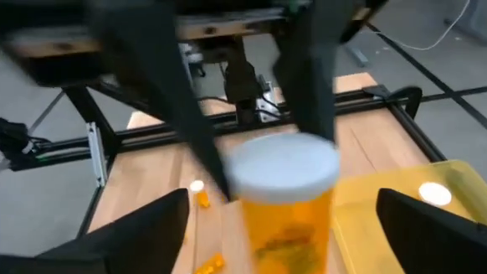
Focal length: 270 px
- Relative to the gripper's current aim, how far over and up or down is the yellow tray at [365, 231], in mm? No need to be exact.
- 178 mm right; 238 mm down
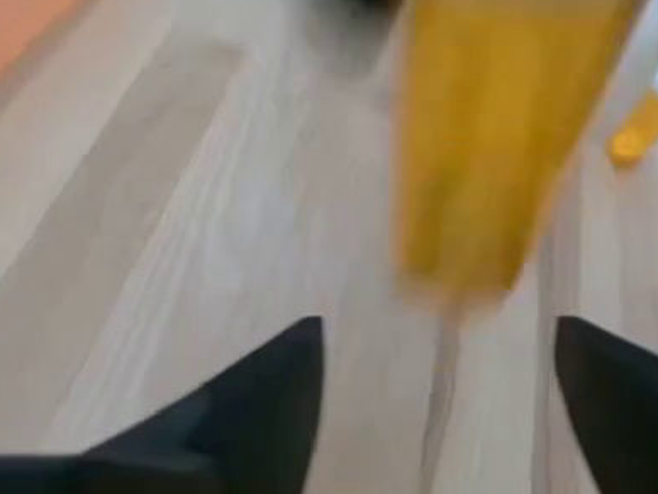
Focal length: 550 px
- Relative to the gripper's current aim, how far over and up or down is the loose bottle at [643, 114], in mm? No need to be exact.
- 135 mm right; 20 mm up
